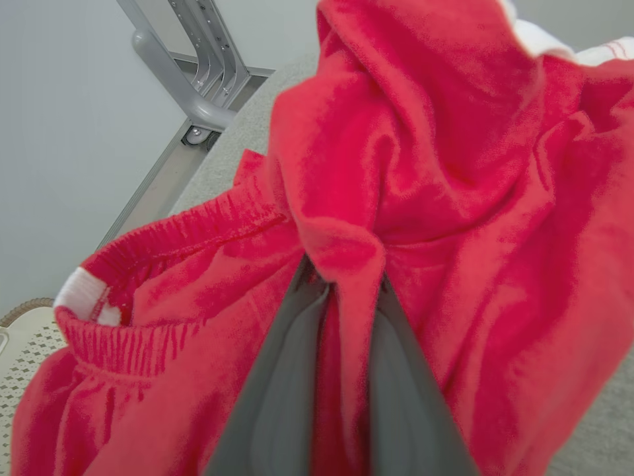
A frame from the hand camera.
(1) Please give distance of the spot at pixel (201, 118) from the spot at pixel (40, 103).
a. 10 inches
b. 17 inches
c. 6 inches
d. 29 inches
Solution: a
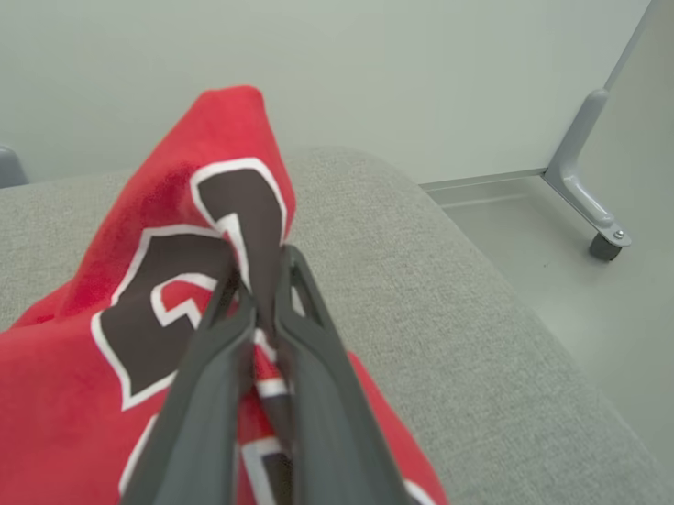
(2) Please give distance of the spot at pixel (611, 488) from the spot at pixel (646, 281).
a. 20 inches
b. 12 inches
c. 51 inches
d. 32 inches
Solution: d
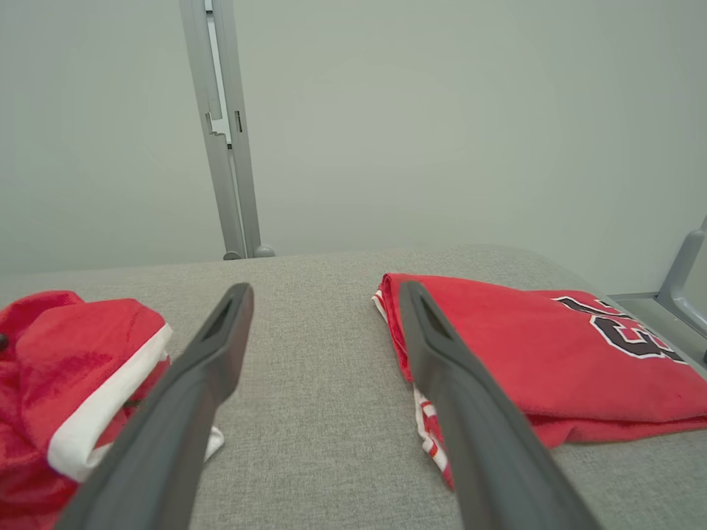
(3) Please give distance of the spot at pixel (512, 219) from the spot at pixel (244, 190).
a. 12 inches
b. 4 inches
c. 21 inches
d. 7 inches
Solution: c
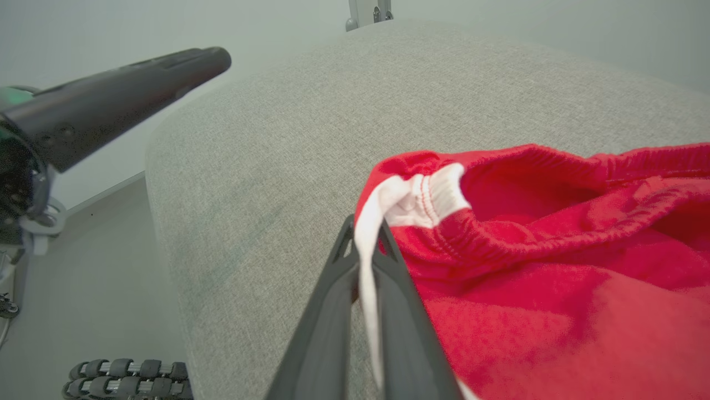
(4) Please give distance of the spot at pixel (350, 63) from the spot at pixel (243, 94).
a. 6 inches
b. 22 inches
c. 11 inches
Solution: a
